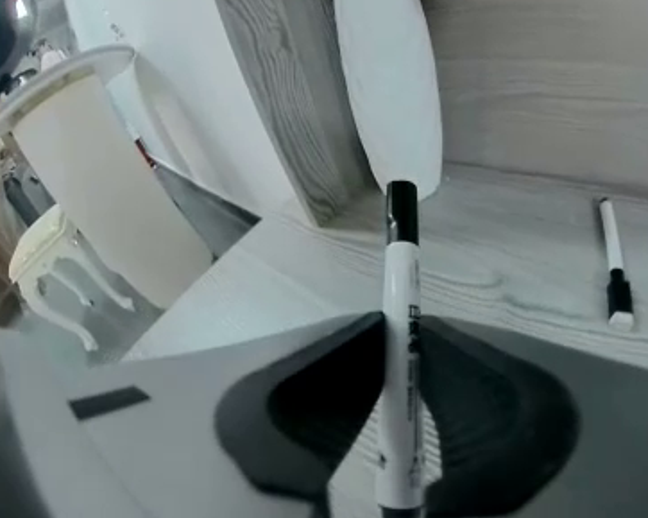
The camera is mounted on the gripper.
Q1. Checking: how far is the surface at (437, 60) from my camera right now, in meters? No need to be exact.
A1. roughly 0.18m

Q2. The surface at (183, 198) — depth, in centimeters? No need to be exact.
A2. roughly 163cm

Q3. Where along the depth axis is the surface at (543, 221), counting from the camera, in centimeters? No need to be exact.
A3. roughly 16cm

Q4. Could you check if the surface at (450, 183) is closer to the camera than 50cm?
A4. yes

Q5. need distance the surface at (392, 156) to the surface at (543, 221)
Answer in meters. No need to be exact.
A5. roughly 0.13m

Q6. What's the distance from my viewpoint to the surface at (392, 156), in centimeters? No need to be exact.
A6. roughly 21cm

